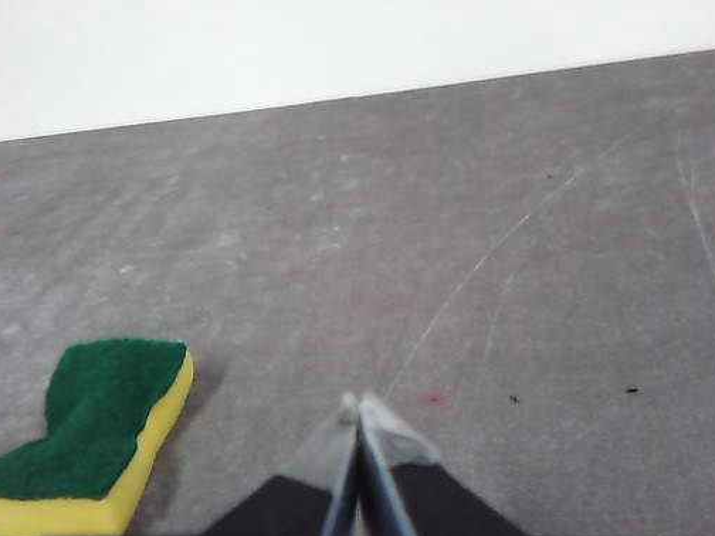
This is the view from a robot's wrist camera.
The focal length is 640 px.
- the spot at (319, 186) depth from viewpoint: 0.55 metres.
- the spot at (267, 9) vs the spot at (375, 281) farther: The spot at (267, 9).
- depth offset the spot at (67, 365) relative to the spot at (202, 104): -0.47 metres.
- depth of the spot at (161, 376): 0.31 metres.
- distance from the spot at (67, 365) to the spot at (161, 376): 0.05 metres.
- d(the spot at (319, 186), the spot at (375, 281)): 0.17 metres.
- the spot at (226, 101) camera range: 0.78 metres.
